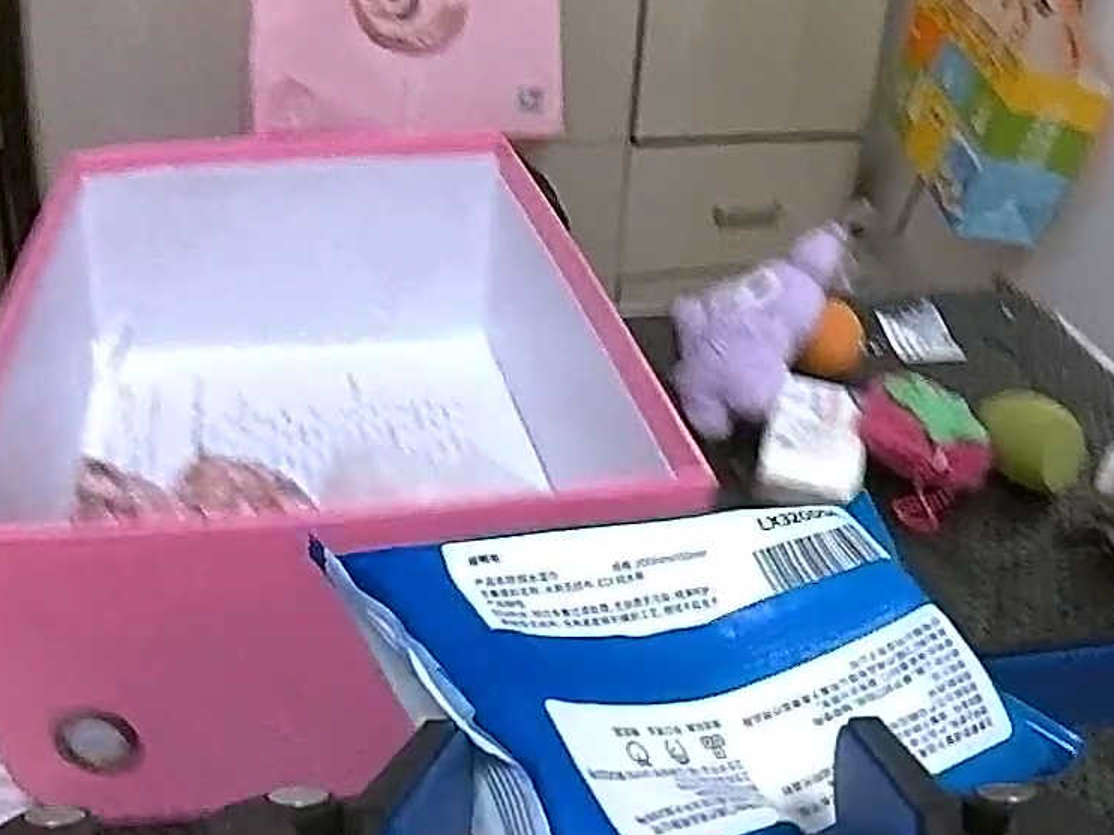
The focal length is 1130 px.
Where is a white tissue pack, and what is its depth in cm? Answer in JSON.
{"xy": [808, 436], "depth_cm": 48.7}
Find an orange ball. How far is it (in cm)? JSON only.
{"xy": [838, 340], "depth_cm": 55.3}
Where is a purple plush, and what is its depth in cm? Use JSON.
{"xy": [746, 328], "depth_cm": 51.8}
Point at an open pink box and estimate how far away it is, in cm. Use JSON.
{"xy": [182, 667], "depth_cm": 27.4}
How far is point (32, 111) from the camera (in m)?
1.031
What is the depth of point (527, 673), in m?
0.171
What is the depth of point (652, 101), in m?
1.317
